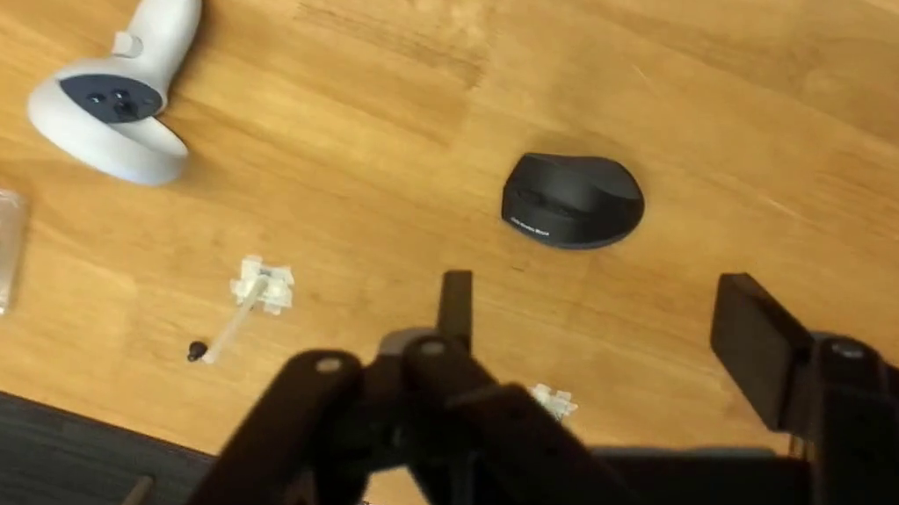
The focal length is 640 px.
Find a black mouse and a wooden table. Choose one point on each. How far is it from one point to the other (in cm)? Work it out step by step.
Black mouse: pixel (573, 201), depth ≈ 44.6 cm
Wooden table: pixel (366, 176), depth ≈ 48.0 cm
Offset in the image plane ≈ 15.1 cm
Depth offset = 48.0 - 44.6 = 3.4 cm
Distance = √(offset in the image plane² + depth offset²) = √(15.1² + 3.4²) = 15.5 cm
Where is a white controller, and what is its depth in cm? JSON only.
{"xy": [128, 86], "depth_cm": 42.0}
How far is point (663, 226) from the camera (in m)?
0.492
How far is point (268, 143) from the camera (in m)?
0.472
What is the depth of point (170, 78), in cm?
43.5
